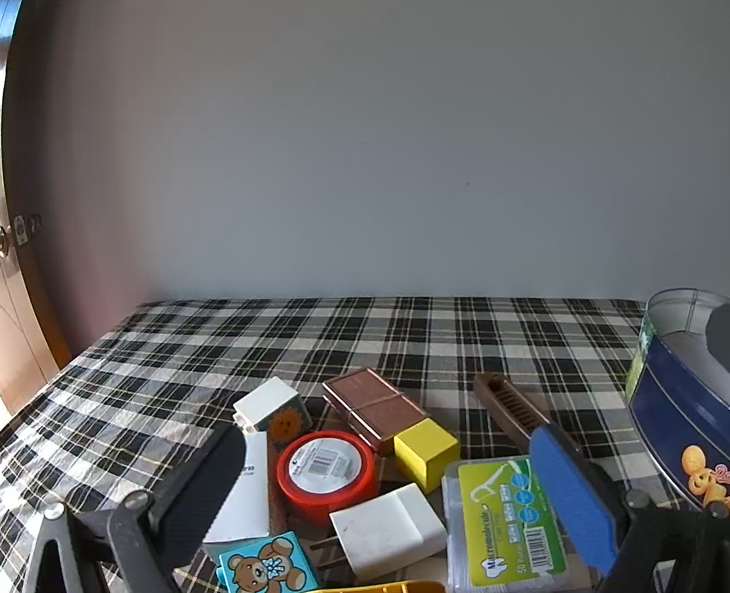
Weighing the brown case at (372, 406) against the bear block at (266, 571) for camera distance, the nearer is the bear block.
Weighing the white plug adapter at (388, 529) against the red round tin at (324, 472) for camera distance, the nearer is the white plug adapter.
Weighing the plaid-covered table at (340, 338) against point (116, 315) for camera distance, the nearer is the plaid-covered table at (340, 338).
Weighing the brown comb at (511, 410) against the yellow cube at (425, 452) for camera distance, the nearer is the yellow cube.
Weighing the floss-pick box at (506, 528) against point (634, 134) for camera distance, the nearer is the floss-pick box at (506, 528).
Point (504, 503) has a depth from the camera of 128 mm.
